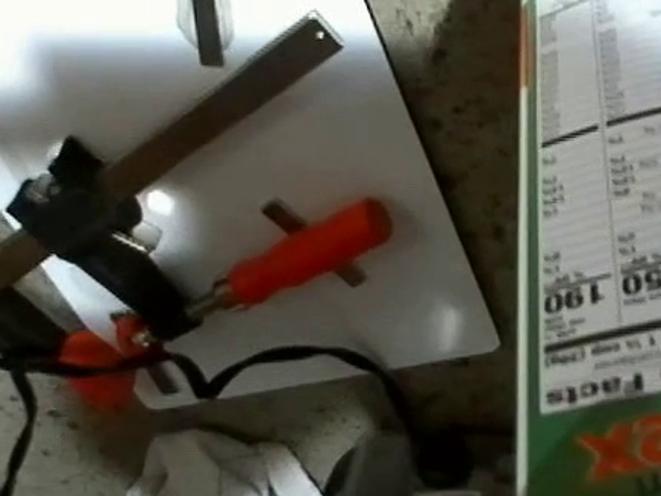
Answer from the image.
Estimate the camera's range to pixel (58, 348). Measure in cm. Tell me briefly. 56.5 cm, roughly.
How far does the camera sit from the white panel at (96, 31) (cm)? Answer in a sentence. The camera is 46.5 cm from the white panel at (96, 31).
Need the closer of pixel (140, 452) and pixel (243, 100) to the camera. Answer in a sentence. Pixel (243, 100) is in front.
